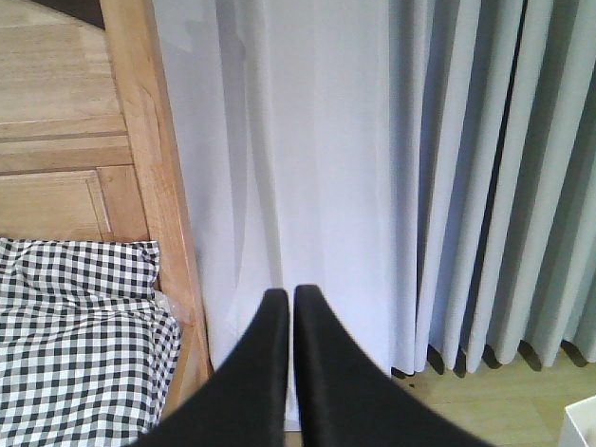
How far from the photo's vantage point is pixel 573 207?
112.6 cm

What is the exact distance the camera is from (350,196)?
936 mm

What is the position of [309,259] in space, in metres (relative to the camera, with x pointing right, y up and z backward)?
(0.024, -0.074, -0.969)

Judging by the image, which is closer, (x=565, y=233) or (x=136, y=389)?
(x=136, y=389)

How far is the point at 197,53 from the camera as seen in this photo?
0.841 meters

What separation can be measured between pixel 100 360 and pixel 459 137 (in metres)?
0.795

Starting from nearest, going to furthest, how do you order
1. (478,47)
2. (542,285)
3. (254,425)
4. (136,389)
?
(254,425) → (136,389) → (478,47) → (542,285)

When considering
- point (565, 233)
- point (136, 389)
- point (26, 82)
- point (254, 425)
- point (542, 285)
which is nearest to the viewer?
point (254, 425)

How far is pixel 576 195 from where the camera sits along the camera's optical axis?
1114 mm

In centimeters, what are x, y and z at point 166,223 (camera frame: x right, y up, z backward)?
(-23.3, 0.0, -83.1)

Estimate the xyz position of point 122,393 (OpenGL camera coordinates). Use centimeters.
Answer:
(-23.5, -22.7, -64.1)

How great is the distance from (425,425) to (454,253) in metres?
1.166

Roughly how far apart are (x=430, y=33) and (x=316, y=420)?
95.4cm

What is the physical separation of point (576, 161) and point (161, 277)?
0.950 metres

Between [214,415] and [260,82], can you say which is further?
[260,82]

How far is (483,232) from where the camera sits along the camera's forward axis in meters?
1.130

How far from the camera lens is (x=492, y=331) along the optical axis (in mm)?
1325

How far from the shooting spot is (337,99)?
2.831ft

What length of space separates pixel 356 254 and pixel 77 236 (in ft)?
1.767

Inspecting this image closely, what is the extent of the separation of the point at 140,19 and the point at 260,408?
0.725m

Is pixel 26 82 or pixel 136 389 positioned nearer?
pixel 136 389

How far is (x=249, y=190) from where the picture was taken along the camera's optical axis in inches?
36.70

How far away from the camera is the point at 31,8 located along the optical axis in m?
0.673
